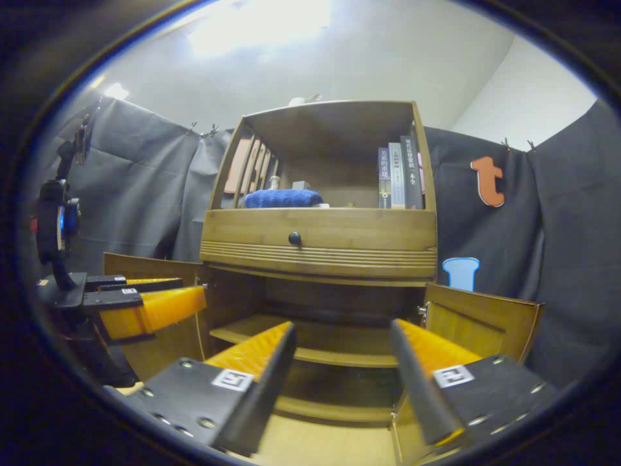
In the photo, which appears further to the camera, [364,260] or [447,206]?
[447,206]

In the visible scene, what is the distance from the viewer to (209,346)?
435 millimetres

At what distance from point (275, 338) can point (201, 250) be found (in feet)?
1.42

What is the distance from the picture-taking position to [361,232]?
385mm

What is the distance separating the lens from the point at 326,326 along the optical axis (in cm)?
58.8

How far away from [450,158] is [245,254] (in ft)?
3.23

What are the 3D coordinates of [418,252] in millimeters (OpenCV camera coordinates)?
(201, 40, 345)

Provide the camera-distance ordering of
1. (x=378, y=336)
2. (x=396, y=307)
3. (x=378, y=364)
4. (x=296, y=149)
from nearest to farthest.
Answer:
(x=378, y=364)
(x=378, y=336)
(x=396, y=307)
(x=296, y=149)

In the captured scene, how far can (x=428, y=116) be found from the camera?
192.4cm

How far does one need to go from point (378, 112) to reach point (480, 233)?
68.4 cm

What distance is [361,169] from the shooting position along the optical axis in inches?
32.74

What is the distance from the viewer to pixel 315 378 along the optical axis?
629mm

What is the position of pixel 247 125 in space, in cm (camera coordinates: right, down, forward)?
(-26.9, -48.5, 70.3)

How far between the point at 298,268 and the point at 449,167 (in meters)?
0.87

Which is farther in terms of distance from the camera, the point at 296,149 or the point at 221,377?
the point at 296,149

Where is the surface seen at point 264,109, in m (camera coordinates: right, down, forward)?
(-0.535, -1.457, 1.760)

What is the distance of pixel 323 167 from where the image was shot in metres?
0.89

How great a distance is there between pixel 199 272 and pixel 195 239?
0.42 meters

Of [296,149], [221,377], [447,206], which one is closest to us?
[221,377]

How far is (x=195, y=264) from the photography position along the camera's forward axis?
437mm

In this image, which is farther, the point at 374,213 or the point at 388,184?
the point at 388,184

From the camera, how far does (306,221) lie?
422 millimetres

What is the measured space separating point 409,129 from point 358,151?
0.26 meters
